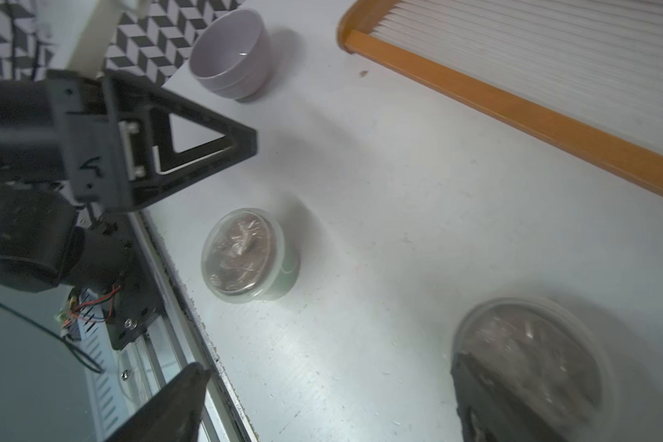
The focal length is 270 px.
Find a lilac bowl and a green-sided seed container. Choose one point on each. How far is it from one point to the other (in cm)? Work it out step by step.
Lilac bowl: at (231, 53), depth ≈ 41.4 cm
Green-sided seed container: at (244, 253), depth ≈ 23.9 cm
Difference across the image ≈ 26.4 cm
Depth difference = 41.4 − 23.9 = 17.5 cm
Straight-line distance = √(difference across the image² + depth difference²) = √(26.4² + 17.5²) = 31.7 cm
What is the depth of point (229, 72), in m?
0.342
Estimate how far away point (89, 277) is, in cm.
31.2
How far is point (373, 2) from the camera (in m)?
0.350
